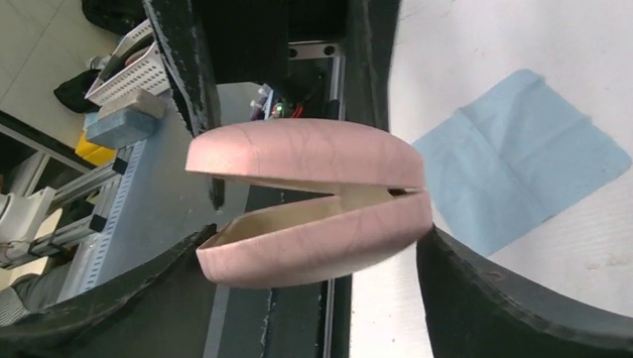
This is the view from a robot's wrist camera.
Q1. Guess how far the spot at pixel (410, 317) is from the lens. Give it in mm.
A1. About 344 mm.

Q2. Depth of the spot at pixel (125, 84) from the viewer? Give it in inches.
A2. About 35.1 in from the camera.

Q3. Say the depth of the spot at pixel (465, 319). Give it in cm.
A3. Estimated at 9.5 cm.

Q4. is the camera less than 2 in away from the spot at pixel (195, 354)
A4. no

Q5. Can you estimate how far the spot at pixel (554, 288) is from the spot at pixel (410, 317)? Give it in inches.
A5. Close to 4.3 in.

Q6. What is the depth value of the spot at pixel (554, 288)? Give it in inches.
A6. 11.4 in or so.

